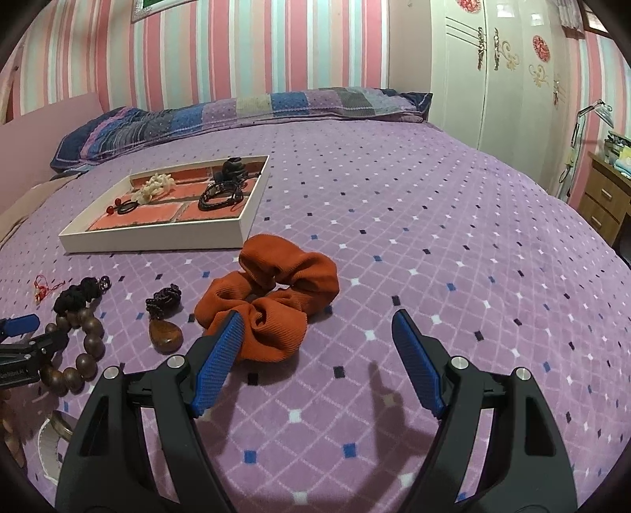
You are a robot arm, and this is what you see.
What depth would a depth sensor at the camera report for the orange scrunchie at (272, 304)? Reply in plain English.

The camera sees the orange scrunchie at (272, 304) at a depth of 132 millimeters.

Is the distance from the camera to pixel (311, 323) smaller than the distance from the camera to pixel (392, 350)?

No

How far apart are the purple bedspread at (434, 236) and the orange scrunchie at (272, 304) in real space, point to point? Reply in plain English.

The straight-line distance between the purple bedspread at (434, 236) and the orange scrunchie at (272, 304) is 195 millimeters.

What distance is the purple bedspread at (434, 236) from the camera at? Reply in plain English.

From the viewpoint of this photo, the purple bedspread at (434, 236) is 244 millimeters away.

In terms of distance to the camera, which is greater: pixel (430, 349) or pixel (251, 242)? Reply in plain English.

Looking at pixel (430, 349) and pixel (251, 242), the one further back is pixel (251, 242).

